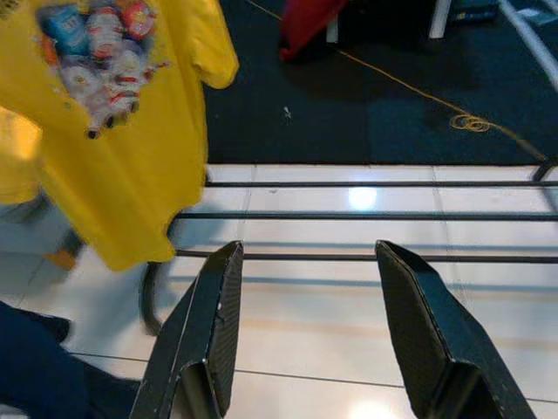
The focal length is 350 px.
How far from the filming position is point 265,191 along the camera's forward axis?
1.008 metres

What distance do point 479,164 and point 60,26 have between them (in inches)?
40.14

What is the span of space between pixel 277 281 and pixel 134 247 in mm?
342

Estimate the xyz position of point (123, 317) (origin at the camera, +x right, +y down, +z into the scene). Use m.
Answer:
(-0.354, 0.257, 0.807)

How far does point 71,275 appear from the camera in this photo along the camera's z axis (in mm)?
894

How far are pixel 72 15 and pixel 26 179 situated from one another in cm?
19.7

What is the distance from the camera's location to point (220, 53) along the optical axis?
1.908ft

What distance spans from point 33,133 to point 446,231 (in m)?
0.847

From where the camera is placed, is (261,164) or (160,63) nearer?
(160,63)

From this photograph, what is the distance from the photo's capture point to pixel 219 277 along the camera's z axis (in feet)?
0.293

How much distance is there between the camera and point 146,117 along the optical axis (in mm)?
541

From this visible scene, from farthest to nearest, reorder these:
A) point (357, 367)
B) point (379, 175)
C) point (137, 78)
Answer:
point (379, 175) → point (357, 367) → point (137, 78)

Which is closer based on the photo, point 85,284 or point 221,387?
point 221,387

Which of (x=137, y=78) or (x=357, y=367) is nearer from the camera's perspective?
(x=137, y=78)

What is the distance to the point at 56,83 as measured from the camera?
42.4 cm

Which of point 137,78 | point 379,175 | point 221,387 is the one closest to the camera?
point 221,387

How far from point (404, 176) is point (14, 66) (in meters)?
0.890

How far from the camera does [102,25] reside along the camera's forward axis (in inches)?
17.30

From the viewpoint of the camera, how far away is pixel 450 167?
1.010 m

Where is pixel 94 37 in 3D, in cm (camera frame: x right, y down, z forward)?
(-22.7, -20.6, 43.8)

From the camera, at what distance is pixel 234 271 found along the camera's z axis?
0.328 ft

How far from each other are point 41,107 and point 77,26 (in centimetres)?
10.5

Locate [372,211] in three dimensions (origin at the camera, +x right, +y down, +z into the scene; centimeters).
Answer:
(24.3, 1.9, 92.4)
